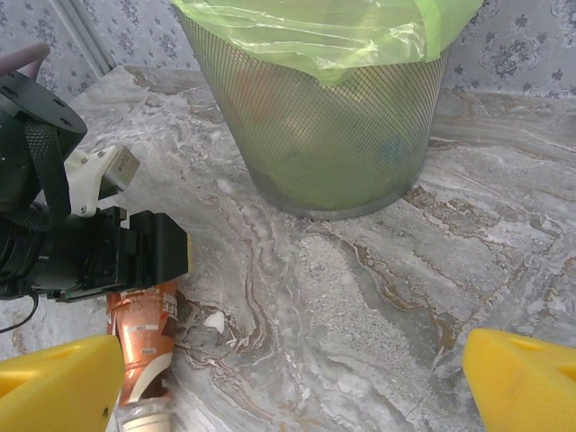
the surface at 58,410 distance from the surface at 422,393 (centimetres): 25.3
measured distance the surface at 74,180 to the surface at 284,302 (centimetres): 20.3
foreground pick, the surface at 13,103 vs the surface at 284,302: surface at 13,103
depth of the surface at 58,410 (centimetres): 7.1
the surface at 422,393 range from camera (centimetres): 25.7
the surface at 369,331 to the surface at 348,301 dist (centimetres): 3.2
